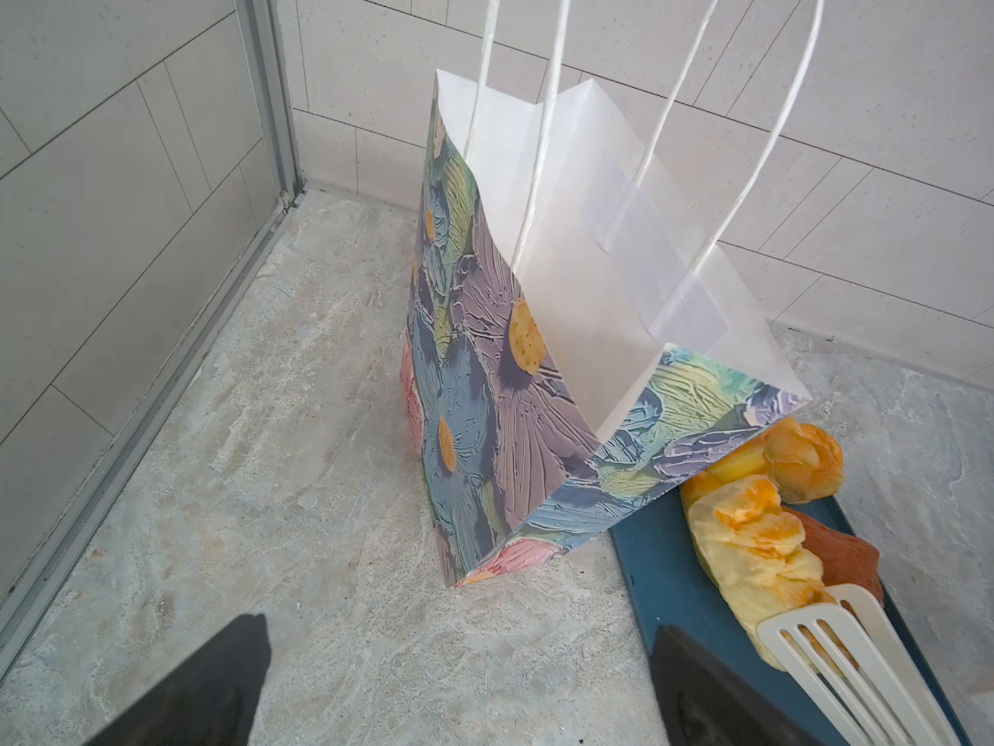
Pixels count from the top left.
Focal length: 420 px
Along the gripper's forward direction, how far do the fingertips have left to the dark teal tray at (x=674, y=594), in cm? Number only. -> 20.0
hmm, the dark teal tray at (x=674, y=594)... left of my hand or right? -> right
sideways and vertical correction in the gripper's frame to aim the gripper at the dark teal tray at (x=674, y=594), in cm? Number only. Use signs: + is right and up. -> [19.8, -23.1]
